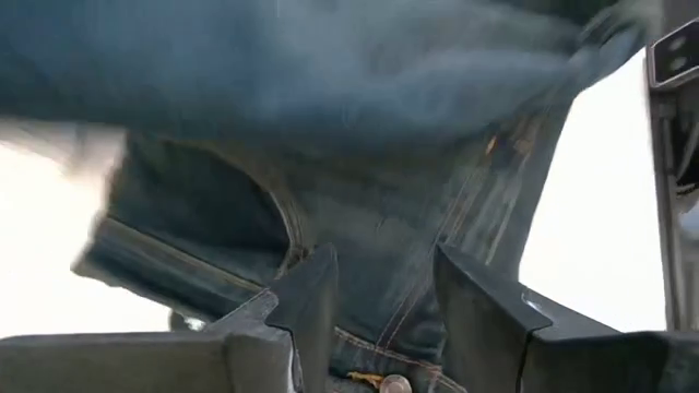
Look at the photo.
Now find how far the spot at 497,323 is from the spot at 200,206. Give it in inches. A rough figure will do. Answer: 8 in.
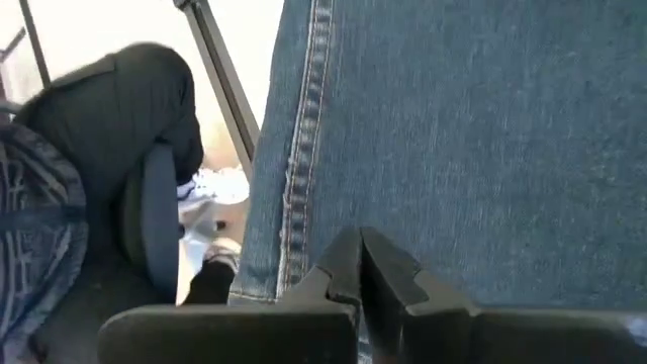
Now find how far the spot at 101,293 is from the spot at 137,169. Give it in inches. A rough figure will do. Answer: 10 in.
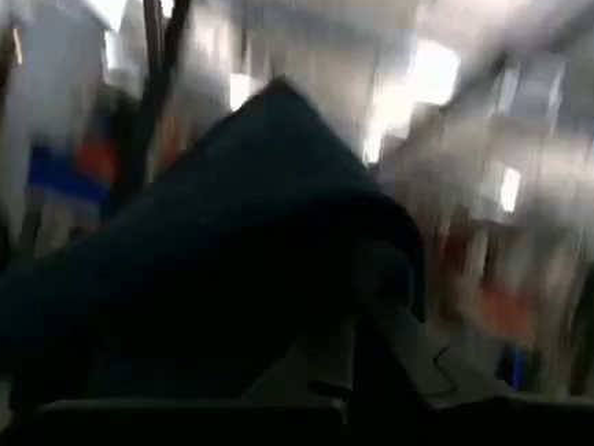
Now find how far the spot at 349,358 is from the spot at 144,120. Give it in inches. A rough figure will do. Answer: 27 in.
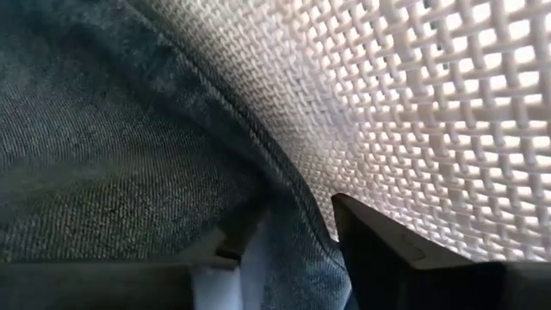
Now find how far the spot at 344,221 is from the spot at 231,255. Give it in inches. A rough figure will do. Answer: 2 in.
